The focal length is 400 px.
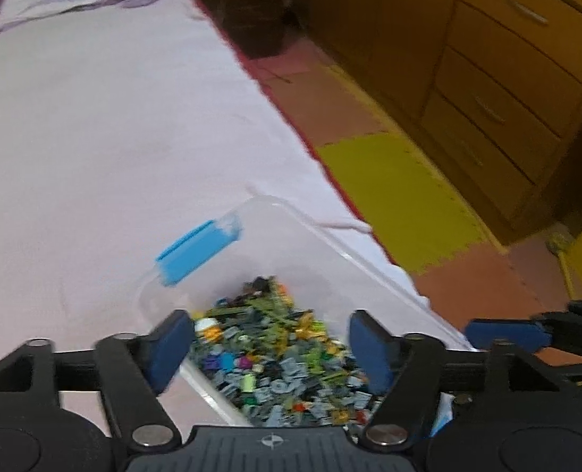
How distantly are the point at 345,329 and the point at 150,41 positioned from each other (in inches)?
36.24

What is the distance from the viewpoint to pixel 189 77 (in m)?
0.822

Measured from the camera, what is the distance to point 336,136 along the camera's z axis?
1.479 meters

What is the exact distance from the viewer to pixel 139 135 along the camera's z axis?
0.674m

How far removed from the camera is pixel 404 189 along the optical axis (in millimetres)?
1333

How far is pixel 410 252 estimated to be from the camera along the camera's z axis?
1.171 meters

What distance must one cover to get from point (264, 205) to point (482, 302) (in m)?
0.936

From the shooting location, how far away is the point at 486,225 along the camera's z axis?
1264 millimetres

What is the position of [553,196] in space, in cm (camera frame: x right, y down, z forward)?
(84.5, -11.8, 106.8)

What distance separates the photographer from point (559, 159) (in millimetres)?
892

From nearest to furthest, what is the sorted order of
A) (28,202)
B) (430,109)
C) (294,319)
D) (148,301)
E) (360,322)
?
(360,322), (148,301), (294,319), (28,202), (430,109)

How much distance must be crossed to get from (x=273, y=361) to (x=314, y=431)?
0.349 metres

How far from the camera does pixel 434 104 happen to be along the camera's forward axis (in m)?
1.298

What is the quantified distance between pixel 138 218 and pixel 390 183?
0.991 m

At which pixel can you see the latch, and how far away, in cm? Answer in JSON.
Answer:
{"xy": [197, 255], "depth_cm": 39.5}

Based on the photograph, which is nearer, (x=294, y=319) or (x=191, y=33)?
(x=294, y=319)

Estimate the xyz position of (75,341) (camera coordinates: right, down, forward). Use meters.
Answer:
(-0.260, 0.130, 0.418)

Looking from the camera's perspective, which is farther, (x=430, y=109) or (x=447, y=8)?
(x=430, y=109)
